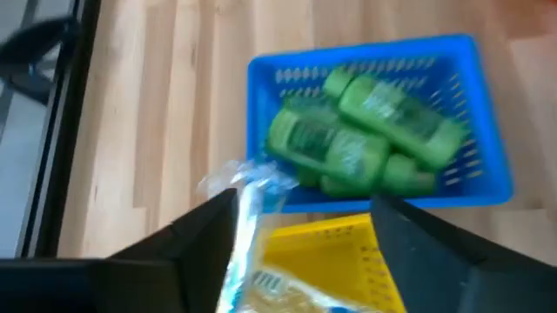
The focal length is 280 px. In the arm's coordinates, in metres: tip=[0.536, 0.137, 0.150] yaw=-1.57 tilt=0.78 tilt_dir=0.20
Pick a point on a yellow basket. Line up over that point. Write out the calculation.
Yellow basket: at (326, 266)
Where the gripper would land: (317, 232)
Offset right in the image ≈ 0.002 m
Offset up in the image ≈ -0.017 m
Image right, in the arm's axes = (cos(yaw), sin(yaw)) = (cos(-1.57), sin(-1.57)) = (0.001, -1.000)
Image up, in the arm's axes = (-sin(yaw), cos(yaw)) = (1.000, 0.001)
Move = offset right × image right + offset up × image up = 0.002 × (0.001, -1.000) + (-0.017) × (1.000, 0.001) = (-0.017, -0.002) m
New position = tip + move = (0.536, 0.137) + (-0.017, -0.002) = (0.519, 0.135) m
Length of the move = √((-0.017)² + (-0.002)²) = 0.017 m
Lined up before moving (within 0.02 m)? 0.017 < 0.02, so yes
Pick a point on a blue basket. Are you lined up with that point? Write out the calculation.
Blue basket: at (487, 165)
Where the gripper would land: (317, 232)
Offset right in the image ≈ 0.099 m
Offset up in the image ≈ 0.034 m
Image right, in the arm's axes = (cos(yaw), sin(yaw)) = (cos(-1.57), sin(-1.57)) = (0.001, -1.000)
Image up, in the arm's axes = (-sin(yaw), cos(yaw)) = (1.000, 0.001)
Move = offset right × image right + offset up × image up = 0.099 × (0.001, -1.000) + 0.034 × (1.000, 0.001) = (0.034, -0.099) m
New position = tip + move = (0.536, 0.137) + (0.034, -0.099) = (0.570, 0.038) m
Length of the move = √(0.034² + (-0.099)²) = 0.105 m
Lined up (within 0.02 m)? 0.105 ≥ 0.02, so no
